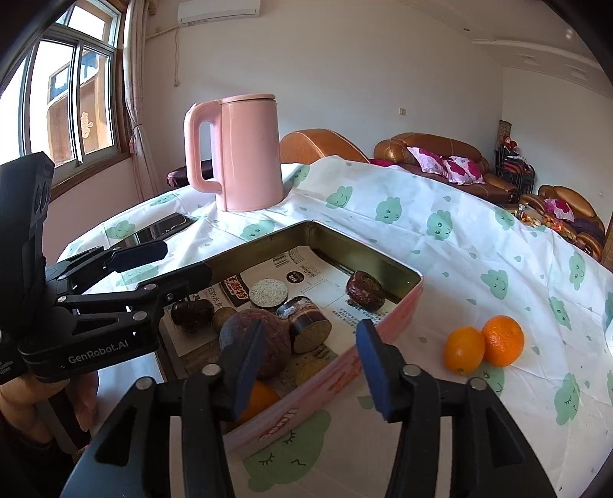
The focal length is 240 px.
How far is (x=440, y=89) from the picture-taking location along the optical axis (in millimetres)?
2179

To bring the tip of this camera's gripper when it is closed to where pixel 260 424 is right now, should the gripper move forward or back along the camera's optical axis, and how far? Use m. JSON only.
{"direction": "back", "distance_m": 0.036}

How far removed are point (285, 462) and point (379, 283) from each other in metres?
0.173

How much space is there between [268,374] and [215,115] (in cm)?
38.8

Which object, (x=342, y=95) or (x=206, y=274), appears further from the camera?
(x=342, y=95)

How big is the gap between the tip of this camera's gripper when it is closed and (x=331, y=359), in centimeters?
5.7

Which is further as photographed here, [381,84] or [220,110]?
[381,84]

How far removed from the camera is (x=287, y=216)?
36.3cm

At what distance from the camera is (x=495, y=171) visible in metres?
2.885

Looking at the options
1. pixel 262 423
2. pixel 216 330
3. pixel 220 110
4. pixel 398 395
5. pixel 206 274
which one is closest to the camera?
pixel 398 395

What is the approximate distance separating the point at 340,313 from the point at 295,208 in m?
0.224

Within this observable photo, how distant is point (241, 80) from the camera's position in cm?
168.4

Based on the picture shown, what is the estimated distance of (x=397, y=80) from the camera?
2041 millimetres

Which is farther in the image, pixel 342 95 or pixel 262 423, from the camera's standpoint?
pixel 342 95

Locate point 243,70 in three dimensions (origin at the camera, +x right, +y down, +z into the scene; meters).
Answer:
(-0.640, -1.868, 1.626)

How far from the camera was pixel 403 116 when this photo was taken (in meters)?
2.328

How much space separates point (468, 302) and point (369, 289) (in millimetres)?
128

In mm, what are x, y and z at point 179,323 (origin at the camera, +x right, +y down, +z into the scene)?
(-111, 51, 174)

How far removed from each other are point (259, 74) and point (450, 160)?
2366 millimetres

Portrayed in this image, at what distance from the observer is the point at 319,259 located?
0.278 metres

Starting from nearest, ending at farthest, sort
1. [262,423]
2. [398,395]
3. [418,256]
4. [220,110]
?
[398,395] → [262,423] → [418,256] → [220,110]

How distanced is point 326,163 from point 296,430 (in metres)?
0.465

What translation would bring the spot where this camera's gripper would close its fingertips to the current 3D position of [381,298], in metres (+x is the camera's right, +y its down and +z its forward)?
(0.061, -0.007, 0.065)

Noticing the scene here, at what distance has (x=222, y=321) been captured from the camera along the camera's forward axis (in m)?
0.173

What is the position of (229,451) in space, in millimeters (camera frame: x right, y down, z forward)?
(-40, 94, 85)

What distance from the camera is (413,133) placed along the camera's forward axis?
2348mm

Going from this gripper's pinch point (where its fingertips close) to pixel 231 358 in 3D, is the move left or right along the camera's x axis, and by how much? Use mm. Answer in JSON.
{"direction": "left", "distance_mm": 31}
